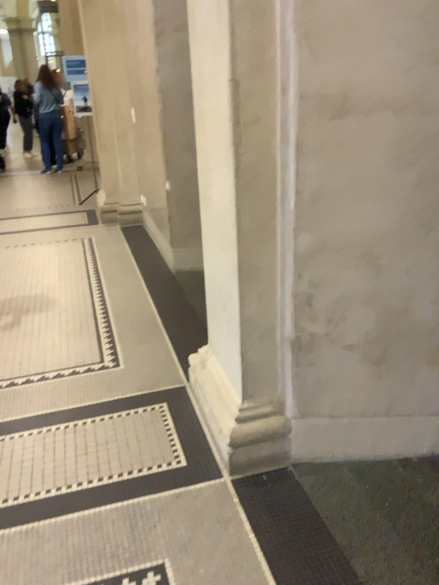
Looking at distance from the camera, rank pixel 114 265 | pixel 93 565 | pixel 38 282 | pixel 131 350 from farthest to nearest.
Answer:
pixel 114 265 > pixel 38 282 > pixel 131 350 > pixel 93 565

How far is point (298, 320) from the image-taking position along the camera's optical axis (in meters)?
2.01

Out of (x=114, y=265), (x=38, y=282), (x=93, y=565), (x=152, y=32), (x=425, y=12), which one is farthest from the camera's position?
(x=114, y=265)

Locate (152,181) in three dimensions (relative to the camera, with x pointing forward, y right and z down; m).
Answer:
(4.75, -0.59, -0.98)

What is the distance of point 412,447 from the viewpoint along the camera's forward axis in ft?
7.30

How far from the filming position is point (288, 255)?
1925mm

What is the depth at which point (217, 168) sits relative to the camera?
199 centimetres

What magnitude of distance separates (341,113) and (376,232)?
16.8 inches

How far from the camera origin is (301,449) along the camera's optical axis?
87.3 inches

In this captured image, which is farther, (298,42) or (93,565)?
(93,565)

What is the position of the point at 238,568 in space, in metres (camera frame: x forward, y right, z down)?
(1.77, 0.06, 0.90)

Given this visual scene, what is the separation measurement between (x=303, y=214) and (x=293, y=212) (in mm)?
36

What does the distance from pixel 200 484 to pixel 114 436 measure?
0.52 m

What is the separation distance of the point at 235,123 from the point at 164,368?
1.62 meters

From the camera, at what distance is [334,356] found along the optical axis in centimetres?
207

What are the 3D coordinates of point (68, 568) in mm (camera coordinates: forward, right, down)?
(1805, -496, 908)

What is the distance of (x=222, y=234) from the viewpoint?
6.72 ft

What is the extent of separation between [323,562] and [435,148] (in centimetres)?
141

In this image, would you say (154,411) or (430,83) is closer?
(430,83)

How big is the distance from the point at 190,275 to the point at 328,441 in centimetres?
241

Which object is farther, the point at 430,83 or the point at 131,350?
the point at 131,350

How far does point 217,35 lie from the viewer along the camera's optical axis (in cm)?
179

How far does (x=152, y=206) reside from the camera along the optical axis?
16.0 ft
